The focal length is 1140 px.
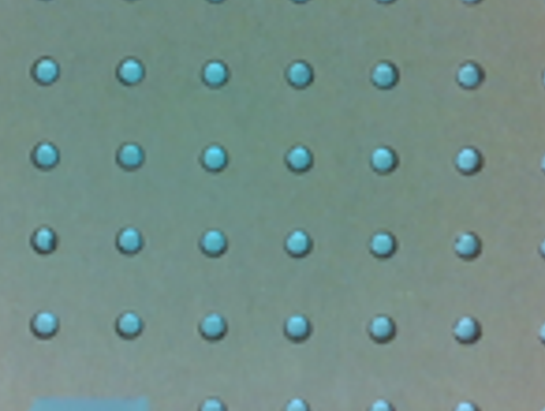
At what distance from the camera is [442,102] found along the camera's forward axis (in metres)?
0.341

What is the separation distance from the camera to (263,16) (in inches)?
13.21

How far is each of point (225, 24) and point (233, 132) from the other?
0.105 ft

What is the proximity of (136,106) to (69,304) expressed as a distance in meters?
0.062

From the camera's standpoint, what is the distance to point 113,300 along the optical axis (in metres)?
0.340

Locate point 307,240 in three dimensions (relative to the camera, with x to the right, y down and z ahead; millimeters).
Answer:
(11, 11, 342)

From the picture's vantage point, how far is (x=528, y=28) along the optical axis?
0.341m

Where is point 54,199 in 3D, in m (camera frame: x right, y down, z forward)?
(-0.065, -0.002, 0.337)

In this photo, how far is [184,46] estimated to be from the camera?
1.099ft

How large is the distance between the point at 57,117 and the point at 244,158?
0.057 meters

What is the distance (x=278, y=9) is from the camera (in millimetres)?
336

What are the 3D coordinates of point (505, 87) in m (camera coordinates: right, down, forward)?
(0.069, -0.035, 0.342)

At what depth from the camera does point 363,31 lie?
1.108 feet

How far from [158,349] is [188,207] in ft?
0.142

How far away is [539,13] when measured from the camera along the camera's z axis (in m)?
0.340

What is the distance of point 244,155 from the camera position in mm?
339

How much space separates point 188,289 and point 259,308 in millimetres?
22

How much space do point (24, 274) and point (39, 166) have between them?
0.032m
